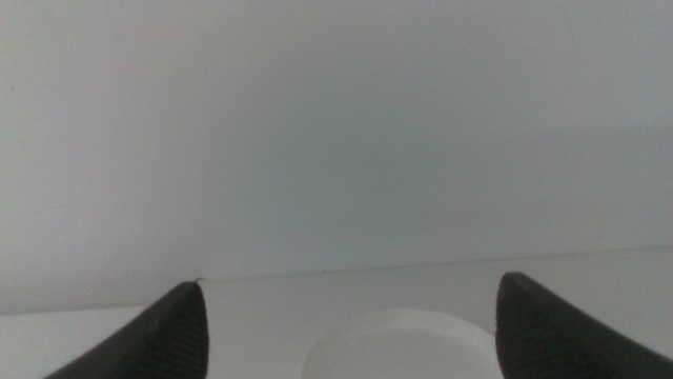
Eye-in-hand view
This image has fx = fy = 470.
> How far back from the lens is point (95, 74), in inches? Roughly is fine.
23 in.
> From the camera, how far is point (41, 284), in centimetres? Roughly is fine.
66 cm.
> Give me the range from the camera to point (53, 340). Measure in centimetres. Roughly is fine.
55 cm.
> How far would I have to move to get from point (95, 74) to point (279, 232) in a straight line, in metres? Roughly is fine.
0.30 m.
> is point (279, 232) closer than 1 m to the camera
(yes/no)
Yes.
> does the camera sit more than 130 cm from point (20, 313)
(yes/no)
No.
